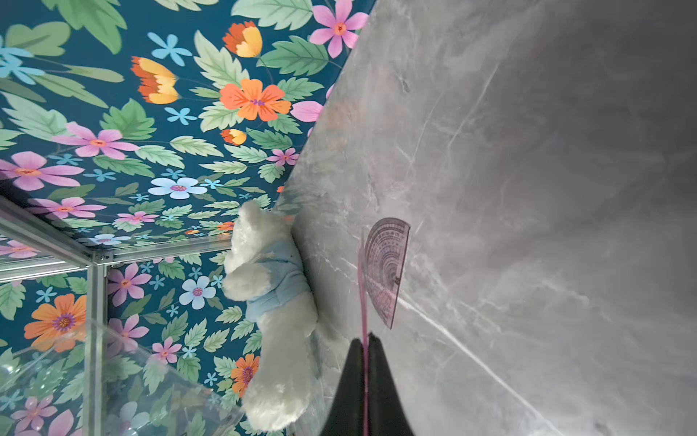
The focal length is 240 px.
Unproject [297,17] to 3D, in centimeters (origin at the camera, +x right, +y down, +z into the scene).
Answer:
(-6.0, -17.3, 23.2)

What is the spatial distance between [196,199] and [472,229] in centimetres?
55.2

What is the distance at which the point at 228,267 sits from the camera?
1.314 ft

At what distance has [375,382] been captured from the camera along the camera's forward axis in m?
0.071

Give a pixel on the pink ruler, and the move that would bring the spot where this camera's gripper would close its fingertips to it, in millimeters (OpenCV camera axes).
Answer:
(365, 288), offset (5, 27, 171)

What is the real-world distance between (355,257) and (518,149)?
190mm

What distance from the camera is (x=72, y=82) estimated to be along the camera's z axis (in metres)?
0.234

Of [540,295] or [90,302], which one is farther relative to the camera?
[90,302]

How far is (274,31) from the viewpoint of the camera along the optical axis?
239 mm

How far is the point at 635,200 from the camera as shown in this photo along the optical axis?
9.5 centimetres

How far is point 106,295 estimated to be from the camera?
627 millimetres

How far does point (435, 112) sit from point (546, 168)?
79 millimetres

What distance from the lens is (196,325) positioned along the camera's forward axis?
71.0cm

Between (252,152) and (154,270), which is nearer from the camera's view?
(252,152)

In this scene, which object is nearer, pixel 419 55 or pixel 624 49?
pixel 624 49

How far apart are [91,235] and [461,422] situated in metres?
0.764

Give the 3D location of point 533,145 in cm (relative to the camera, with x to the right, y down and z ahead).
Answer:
(8.8, -3.1, 12.3)

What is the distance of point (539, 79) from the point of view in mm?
119
